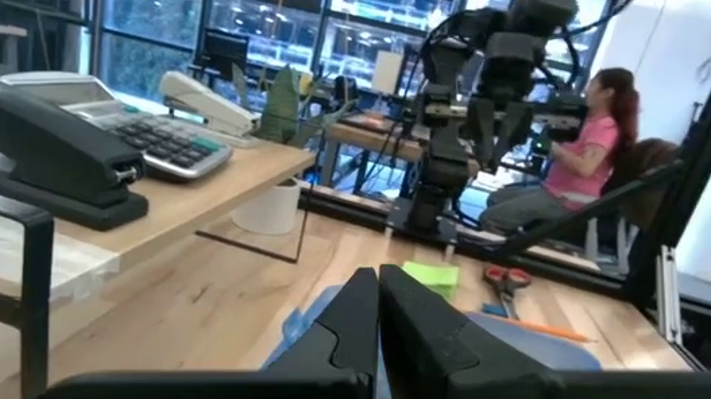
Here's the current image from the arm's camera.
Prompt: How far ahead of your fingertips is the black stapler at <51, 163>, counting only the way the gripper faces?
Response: About 11.1 cm

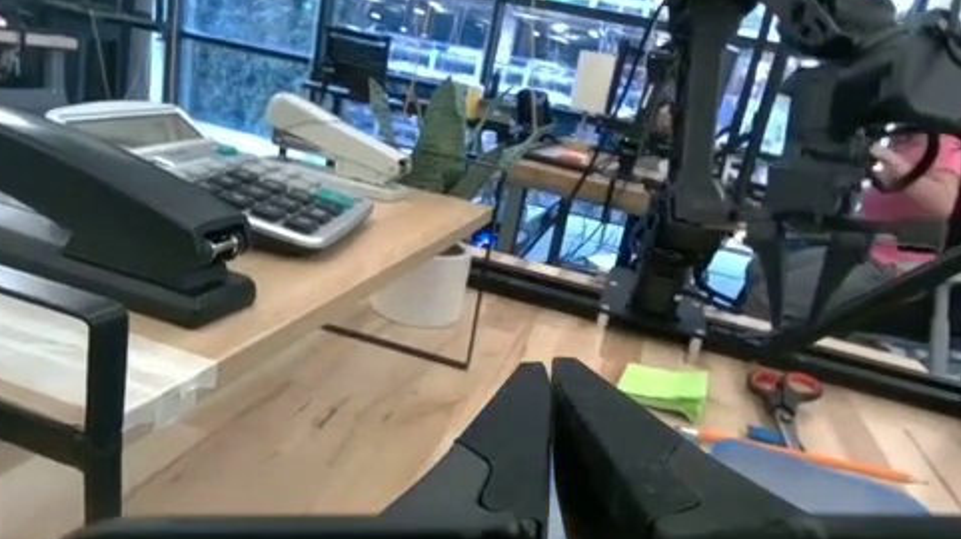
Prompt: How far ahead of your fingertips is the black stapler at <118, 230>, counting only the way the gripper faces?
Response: About 11.8 cm

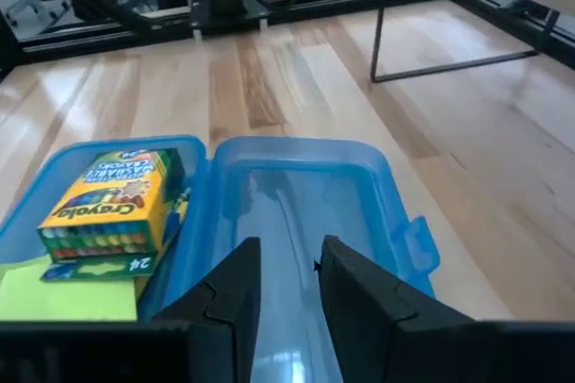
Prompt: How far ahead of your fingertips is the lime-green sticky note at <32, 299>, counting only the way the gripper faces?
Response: About 6.5 cm

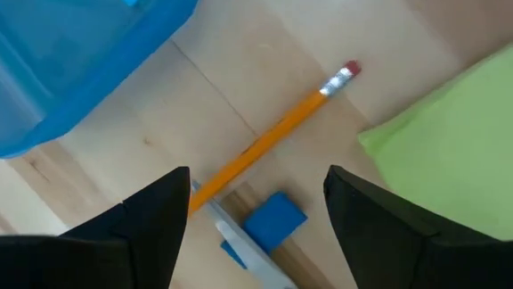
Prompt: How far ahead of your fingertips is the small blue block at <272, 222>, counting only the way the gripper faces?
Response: About 2.4 cm

